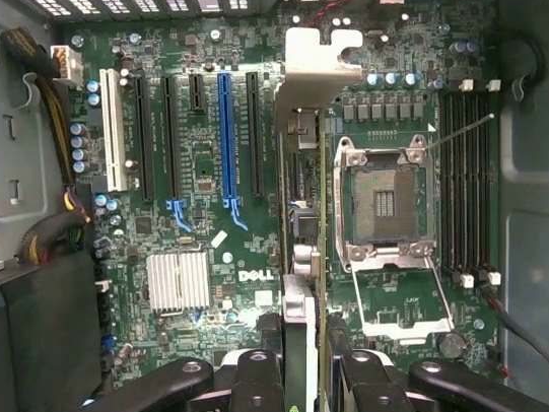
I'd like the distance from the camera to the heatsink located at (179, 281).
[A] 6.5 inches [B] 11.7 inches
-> [B] 11.7 inches
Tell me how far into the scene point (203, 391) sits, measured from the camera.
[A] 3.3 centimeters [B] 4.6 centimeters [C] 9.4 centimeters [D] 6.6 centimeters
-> [C] 9.4 centimeters
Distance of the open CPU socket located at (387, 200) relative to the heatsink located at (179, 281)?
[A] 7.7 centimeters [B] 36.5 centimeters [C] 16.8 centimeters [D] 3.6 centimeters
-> [C] 16.8 centimeters
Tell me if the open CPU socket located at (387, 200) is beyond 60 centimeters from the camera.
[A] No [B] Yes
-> [A] No
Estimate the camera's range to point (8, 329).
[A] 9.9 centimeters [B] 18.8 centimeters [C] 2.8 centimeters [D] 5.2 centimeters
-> [B] 18.8 centimeters
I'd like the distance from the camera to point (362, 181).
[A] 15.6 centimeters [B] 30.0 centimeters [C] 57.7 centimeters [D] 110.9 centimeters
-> [B] 30.0 centimeters
